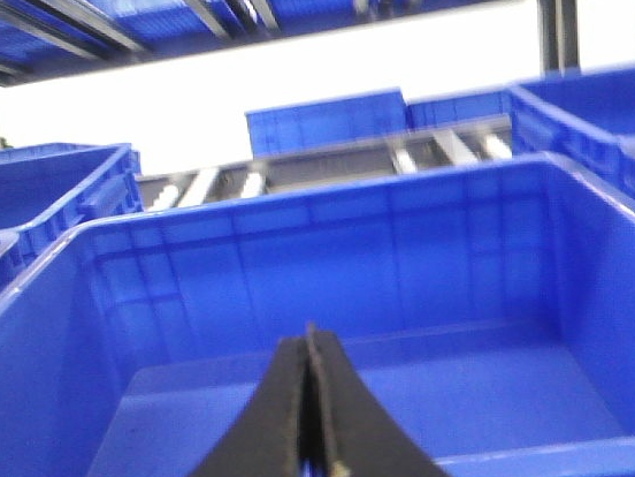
Input: Test item: indicate whether the blue crate near (x=490, y=295) is located left or right of the gripper.
a) right b) left
Output: a
Input: Estimate depth: the blue crate near (x=490, y=295).
a) 30 cm b) 92 cm c) 52 cm
Output: c
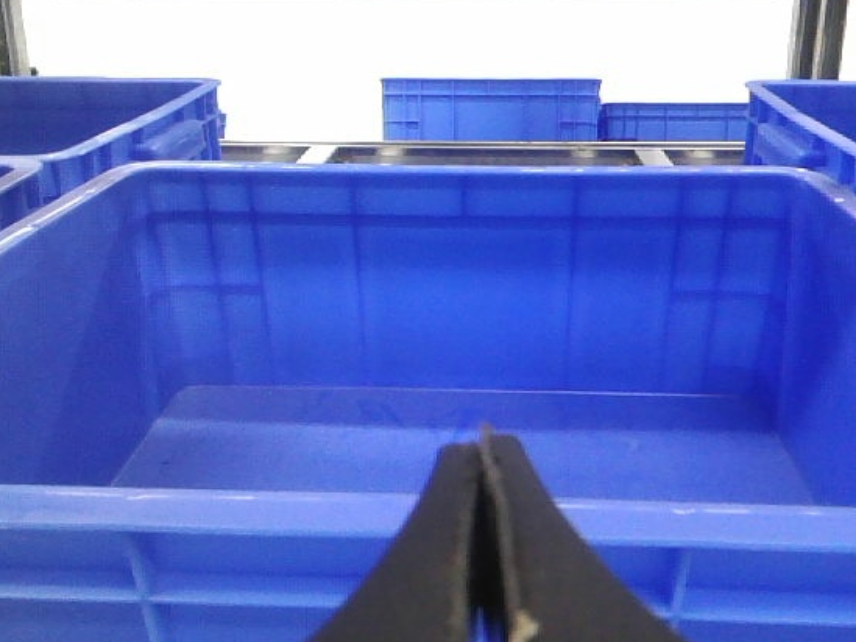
Input: Test item: indicate whether the blue box near (x=212, y=423) is located left or right of the gripper.
a) right b) left
Output: b
Input: Estimate depth: the blue box near (x=212, y=423).
a) 50 cm b) 35 cm
Output: a
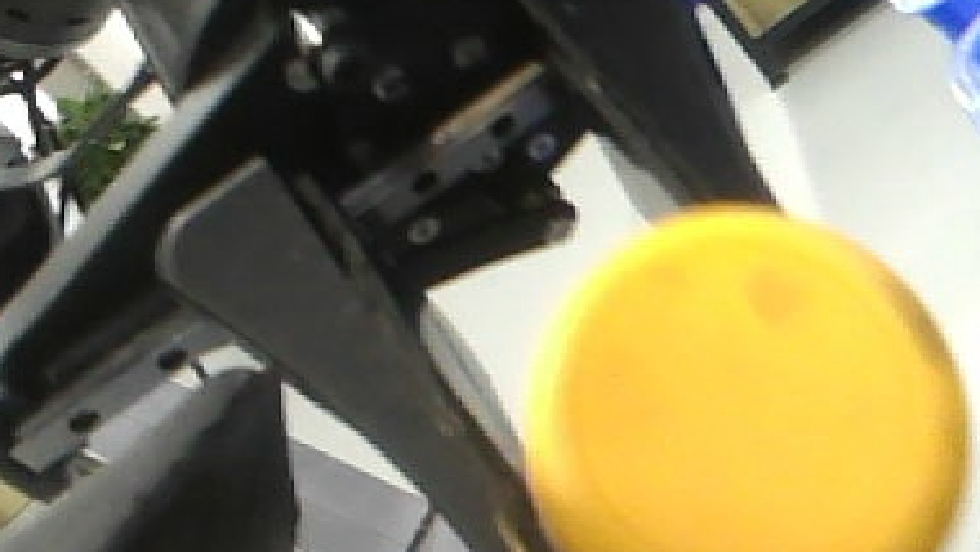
Input: Estimate depth: the yellow button near (x=746, y=424).
a) 2 cm b) 10 cm c) 1 cm d) 5 cm
Output: b
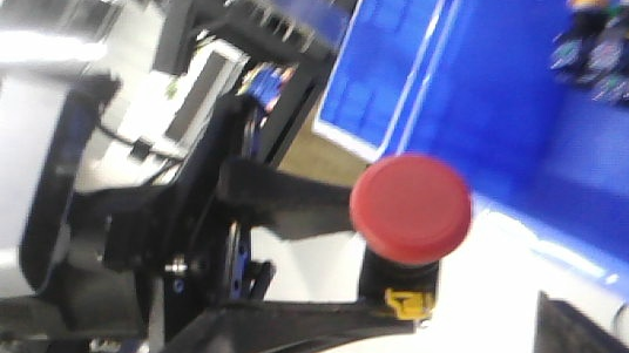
Input: Estimate depth: the red button near (x=411, y=204).
a) 18 cm b) 29 cm c) 11 cm d) 7 cm
Output: a
